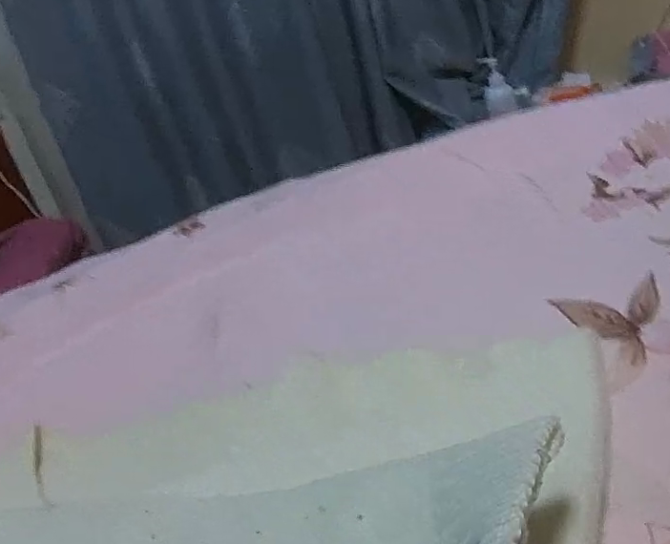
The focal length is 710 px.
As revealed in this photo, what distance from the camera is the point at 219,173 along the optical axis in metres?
1.618

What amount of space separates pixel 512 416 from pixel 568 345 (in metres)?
0.044

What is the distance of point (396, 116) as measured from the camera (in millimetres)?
1508

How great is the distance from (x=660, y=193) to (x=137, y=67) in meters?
1.377

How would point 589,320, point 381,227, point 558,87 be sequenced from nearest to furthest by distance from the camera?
point 589,320 < point 381,227 < point 558,87

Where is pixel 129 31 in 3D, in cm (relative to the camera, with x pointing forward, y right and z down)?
(147.2, -46.6, -53.1)

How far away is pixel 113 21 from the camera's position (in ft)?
4.796

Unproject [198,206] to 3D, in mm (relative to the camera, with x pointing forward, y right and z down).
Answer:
(1657, -320, -157)

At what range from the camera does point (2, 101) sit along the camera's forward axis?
1601 millimetres

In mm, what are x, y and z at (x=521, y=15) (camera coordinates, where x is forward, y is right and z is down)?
(1372, 354, -536)

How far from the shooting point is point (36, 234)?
1679 mm

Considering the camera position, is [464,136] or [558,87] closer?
[464,136]

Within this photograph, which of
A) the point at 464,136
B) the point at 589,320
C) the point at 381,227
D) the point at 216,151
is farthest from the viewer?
the point at 216,151

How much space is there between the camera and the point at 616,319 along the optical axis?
27.9 cm

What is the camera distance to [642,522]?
0.631ft

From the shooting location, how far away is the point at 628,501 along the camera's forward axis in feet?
0.657

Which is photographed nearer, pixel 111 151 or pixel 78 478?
pixel 78 478

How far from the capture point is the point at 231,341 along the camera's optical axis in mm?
365

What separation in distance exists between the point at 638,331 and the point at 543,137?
20.6 centimetres

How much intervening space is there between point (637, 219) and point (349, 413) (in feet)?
0.577

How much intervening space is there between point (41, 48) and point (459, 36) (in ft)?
3.075

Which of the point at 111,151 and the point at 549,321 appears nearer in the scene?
the point at 549,321

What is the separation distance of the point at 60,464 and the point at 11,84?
5.015 feet
